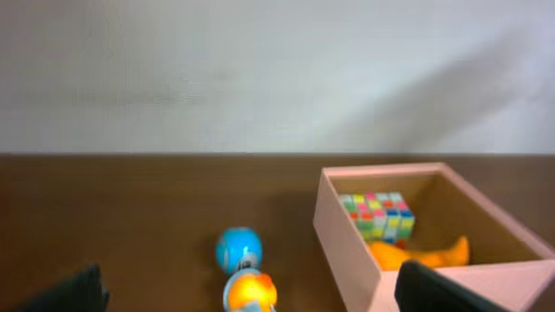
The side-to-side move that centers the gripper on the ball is 18 mm to the left.
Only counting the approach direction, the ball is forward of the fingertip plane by 229 mm.
